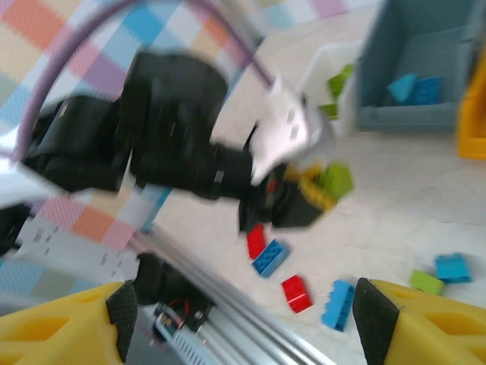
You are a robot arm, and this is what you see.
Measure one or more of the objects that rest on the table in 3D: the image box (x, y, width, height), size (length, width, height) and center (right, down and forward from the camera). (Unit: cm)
red toy block: [282, 275, 31, 38], [4.7, 3.4, 1.9], [8.6, 17.3, 46.5] cm

